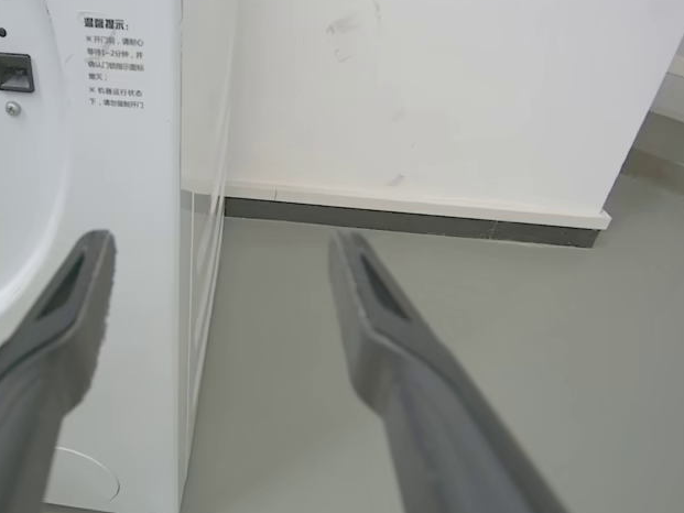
Operator: Which object lies further away from the lens, the spot at (142, 231) or the spot at (393, 156)?
Robot: the spot at (393, 156)
Operator: Which object lies further away from the lens, the spot at (75, 82) or the spot at (621, 204)?
Robot: the spot at (621, 204)
Operator: Which object lies further away from the lens, the spot at (4, 246) or the spot at (586, 324)?
Robot: the spot at (586, 324)
Operator: distance camera the spot at (540, 429)
Robot: 0.761 metres
Operator: Distance of the spot at (4, 246) relative to the spot at (75, 82)?
Robot: 0.152 metres
